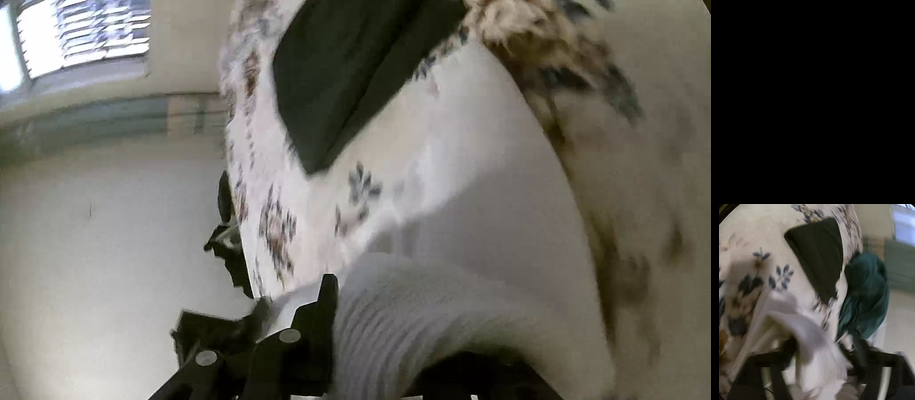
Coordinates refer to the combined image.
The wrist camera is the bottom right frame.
Find the distance between the crumpled teal garment at pixel [867, 294] and the camera. I need it in m. -> 0.558 m.
how far point [891, 334] from the crumpled teal garment at pixel [867, 294]
I need it in m. -> 0.731 m.
Please tell me the depth of point [850, 289] as seen from the camera. I need it in m. -> 0.574 m.
Point [878, 322] is less than 2 m from camera, true? Yes or no? -> Yes.
From where the camera stands, is point [871, 310] or point [872, 235] closer? -> Point [871, 310].
Can you tell how far point [893, 331] is from the camera? I need it in m. -> 0.796 m.
Checking: how far is point [891, 334] from my camera right now? I need it in m. -> 0.788 m.
Point [871, 310] to point [878, 322], how far? I need it in m. -> 0.146 m.
